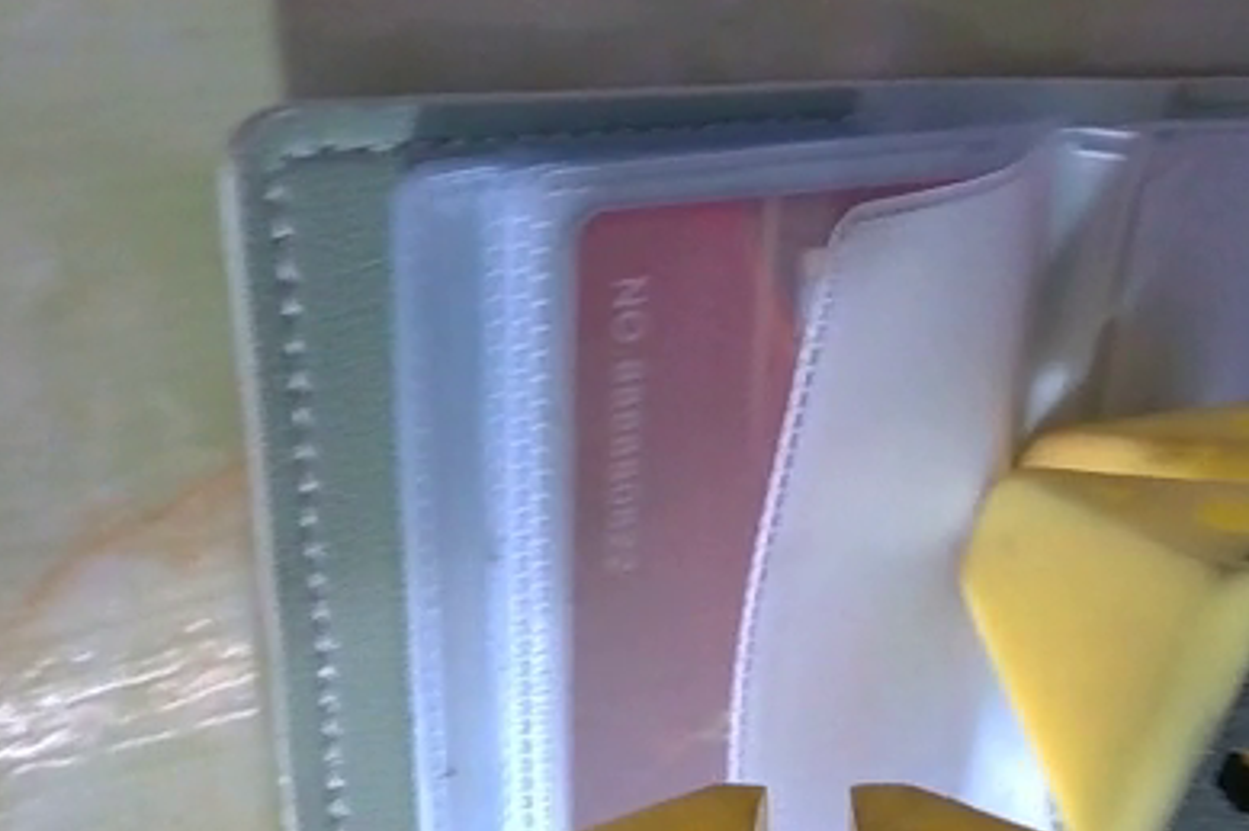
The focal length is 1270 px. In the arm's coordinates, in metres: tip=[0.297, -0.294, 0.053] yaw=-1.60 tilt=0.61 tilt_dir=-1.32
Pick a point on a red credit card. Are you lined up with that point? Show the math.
Red credit card: pixel (688, 312)
Where the gripper would land if it went straight down: (630, 595)
Error right in the image ~ 0.006 m
Error up in the image ~ 0.027 m
Image right, in the arm's axes = (cos(yaw), sin(yaw)) = (cos(-1.60), sin(-1.60)) = (-0.029, -1.000)
Image up, in the arm's axes = (-sin(yaw), cos(yaw)) = (1.000, -0.029)
Move = error right * image right + error up * image up = 0.006 * (-0.029, -1.000) + 0.027 * (1.000, -0.029) = (0.027, -0.007) m
Target = tip + move = (0.297, -0.294) + (0.027, -0.007) = (0.324, -0.301) m
Length of the move = sqrt(0.027**2 + (-0.007)**2) = 0.028 m
Lined up (within 0.02 m)? 0.028 >= 0.02, so no
